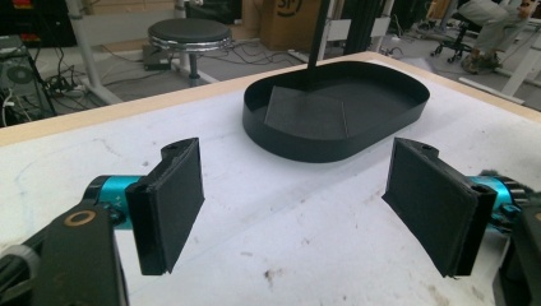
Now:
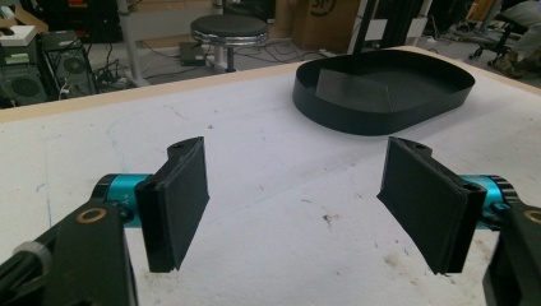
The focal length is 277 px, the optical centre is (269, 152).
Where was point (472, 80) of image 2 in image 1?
[427, 93]
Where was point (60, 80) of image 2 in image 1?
[4, 92]
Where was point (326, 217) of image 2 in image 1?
[267, 273]
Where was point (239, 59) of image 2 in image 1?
[206, 62]
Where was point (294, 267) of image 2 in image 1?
out of view
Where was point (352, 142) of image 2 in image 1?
[304, 171]
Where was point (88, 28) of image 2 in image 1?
[38, 32]
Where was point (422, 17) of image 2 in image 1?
[386, 16]
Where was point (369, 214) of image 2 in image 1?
[316, 265]
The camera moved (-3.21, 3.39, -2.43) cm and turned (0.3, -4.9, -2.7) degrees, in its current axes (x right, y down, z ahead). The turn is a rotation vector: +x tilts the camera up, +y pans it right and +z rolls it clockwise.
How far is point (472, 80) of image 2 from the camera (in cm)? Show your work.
In image 1: (427, 93)
Lens distortion: small
With the camera's turn undone = (427, 93) rotated by (-0.3, 4.9, 2.7) degrees = (463, 100)
Shift in y = 100 - 80 = 20 px
Pixels from centre = 100 - 152 = -52 px
Depth = (focal length × move down - pixels from centre × move ahead) / shift = (277 × 3.39 - (-52) × (-2.43)) / 20 = (939.03 - 126.36) / 20 = 812.67 / 20 = 40.6 cm
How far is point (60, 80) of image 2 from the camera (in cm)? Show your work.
In image 1: (4, 92)
Lens distortion: small
With the camera's turn undone = (4, 92) rotated by (-0.3, 4.9, 2.7) degrees = (49, 87)
Shift in x = 49 - 60 = -11 px
Pixels from centre = 49 - 269 = -220 px
Depth = (focal length × move right - pixels from centre × move ahead) / shift = (277 × (-3.21) - (-220) × (-2.43)) / (-11) = (-889.17 - 534.6) / (-11) = -1423.77 / (-11) = 129.4 cm
